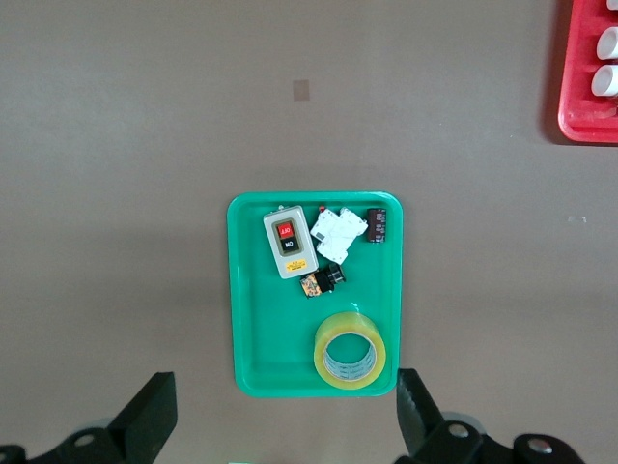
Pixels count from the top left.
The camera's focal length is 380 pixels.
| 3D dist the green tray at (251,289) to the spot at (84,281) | 10.8 inches |
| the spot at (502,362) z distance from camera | 24.8 inches |
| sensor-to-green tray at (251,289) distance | 23.9 inches |
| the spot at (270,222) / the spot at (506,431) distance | 21.7 inches |
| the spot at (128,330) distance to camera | 24.5 inches |
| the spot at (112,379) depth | 25.1 inches |
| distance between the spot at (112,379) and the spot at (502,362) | 26.3 inches |
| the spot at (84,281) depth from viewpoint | 24.0 inches |
